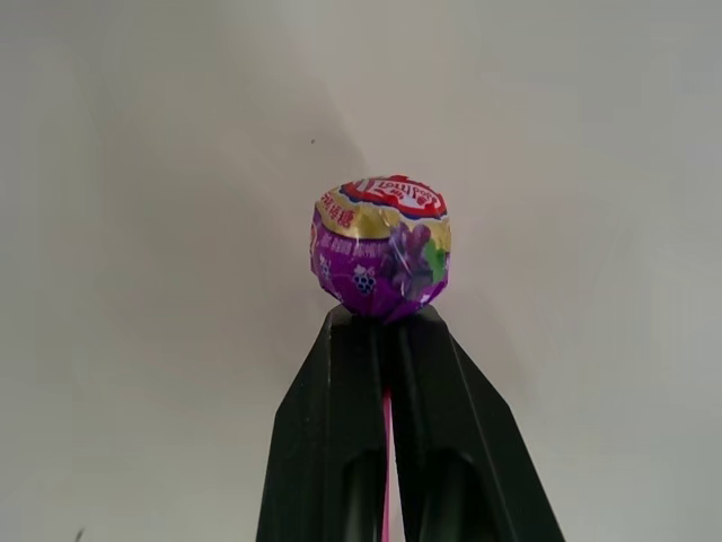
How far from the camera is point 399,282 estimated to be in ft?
0.25

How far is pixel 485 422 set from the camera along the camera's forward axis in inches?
2.53

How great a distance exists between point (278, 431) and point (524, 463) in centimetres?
3.5

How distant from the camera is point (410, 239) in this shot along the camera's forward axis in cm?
7.7

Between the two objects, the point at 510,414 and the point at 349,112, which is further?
the point at 349,112

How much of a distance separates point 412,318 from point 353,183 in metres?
0.03

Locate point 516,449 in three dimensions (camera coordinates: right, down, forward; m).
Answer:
(0.023, 0.025, 0.062)

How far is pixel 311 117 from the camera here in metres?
0.12

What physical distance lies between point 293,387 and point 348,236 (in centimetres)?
2.7

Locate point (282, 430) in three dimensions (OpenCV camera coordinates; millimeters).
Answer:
(-10, 23, 65)

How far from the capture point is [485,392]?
68mm

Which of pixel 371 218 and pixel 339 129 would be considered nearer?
pixel 371 218

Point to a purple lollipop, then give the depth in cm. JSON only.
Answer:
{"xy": [381, 251], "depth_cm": 7.6}

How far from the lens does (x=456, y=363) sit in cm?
7.0

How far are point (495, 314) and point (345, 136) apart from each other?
0.06 meters

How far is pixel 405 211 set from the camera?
79 mm

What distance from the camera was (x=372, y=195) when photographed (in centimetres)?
8.1
